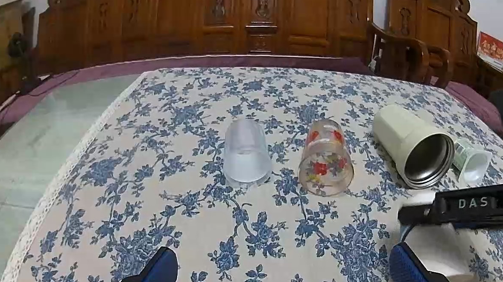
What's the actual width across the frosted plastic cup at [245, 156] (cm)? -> Around 5.4 centimeters across.
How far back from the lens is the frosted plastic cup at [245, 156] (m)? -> Its depth is about 0.309 meters.
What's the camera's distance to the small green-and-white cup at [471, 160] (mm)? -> I'd say 356 millimeters.
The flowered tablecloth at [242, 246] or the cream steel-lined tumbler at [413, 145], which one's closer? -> Going with the flowered tablecloth.
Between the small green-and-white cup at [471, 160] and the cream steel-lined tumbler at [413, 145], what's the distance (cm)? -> Looks like 15.6 centimeters.
